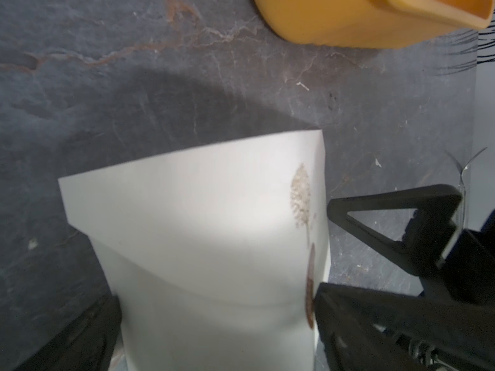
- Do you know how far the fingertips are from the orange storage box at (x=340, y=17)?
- The orange storage box at (x=340, y=17) is 146 mm away.
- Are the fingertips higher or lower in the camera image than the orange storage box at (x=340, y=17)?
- In the camera image, the fingertips appear lower than the orange storage box at (x=340, y=17).
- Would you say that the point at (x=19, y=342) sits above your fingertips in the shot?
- No.
